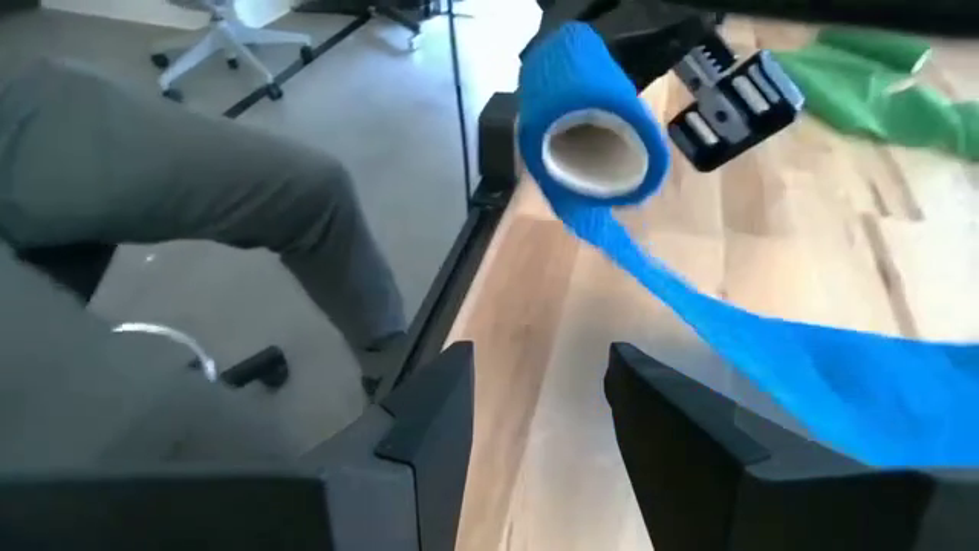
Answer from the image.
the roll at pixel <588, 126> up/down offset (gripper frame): 49 mm up
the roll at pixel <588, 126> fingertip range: 53 mm
